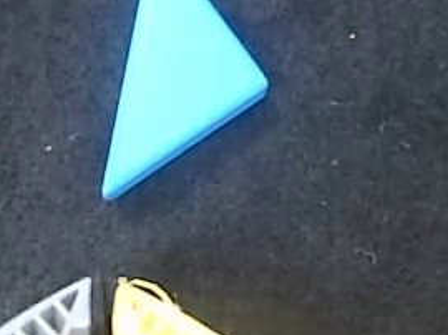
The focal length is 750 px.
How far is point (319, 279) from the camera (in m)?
0.131
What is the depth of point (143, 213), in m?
0.134
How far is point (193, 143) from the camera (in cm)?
12.8
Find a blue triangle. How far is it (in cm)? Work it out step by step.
Location: (181, 73)
Opposite edges: (125, 65), (265, 93)
Size in the image = sqrt((265 - 125)**2 + (93 - 65)**2) = 143 px
Physical size ~ 2.4 cm
Distance = focal length * physical size / size in the image = 750 * 2.4 / 143 = 12.6 cm
